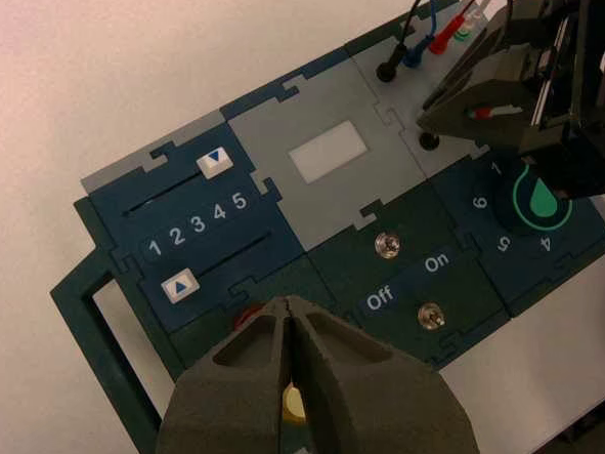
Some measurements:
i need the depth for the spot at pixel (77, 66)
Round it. 0.36 metres.
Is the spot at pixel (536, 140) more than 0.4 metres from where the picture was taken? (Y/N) N.
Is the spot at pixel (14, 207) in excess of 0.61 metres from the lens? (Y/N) N.
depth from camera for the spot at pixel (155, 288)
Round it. 0.26 metres.
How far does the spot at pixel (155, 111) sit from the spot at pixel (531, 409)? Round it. 0.41 metres.
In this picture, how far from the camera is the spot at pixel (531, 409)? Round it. 0.40 metres.
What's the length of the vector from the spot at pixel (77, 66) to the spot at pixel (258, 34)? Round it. 0.16 metres.
